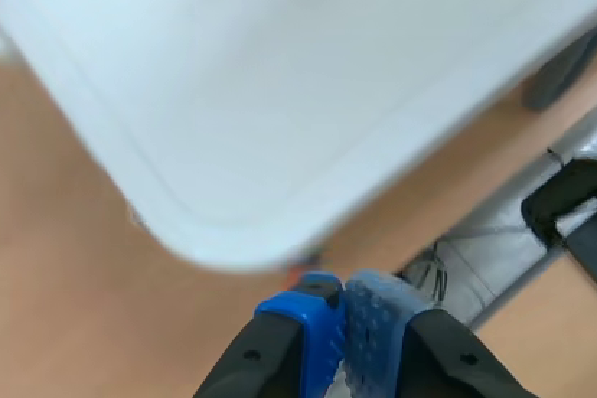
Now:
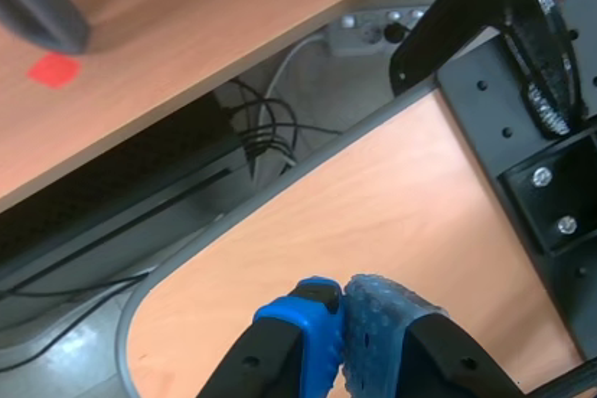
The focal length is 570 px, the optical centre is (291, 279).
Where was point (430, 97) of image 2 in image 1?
[564, 257]
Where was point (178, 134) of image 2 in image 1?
hidden
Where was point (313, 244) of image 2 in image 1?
hidden
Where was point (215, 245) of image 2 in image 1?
hidden
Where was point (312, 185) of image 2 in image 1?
[486, 333]
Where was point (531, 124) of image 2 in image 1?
out of view
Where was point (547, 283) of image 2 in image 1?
out of view
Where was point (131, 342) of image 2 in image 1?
out of view
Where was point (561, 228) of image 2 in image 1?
out of view
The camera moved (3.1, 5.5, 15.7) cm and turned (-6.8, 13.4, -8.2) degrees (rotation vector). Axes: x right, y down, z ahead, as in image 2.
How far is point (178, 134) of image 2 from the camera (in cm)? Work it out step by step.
Match in image 1: hidden, so can't triangulate
Depth by eye ≈ 49.0 cm
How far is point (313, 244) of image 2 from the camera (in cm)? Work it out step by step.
Match in image 1: hidden, so can't triangulate
Depth by eye ≈ 32.2 cm
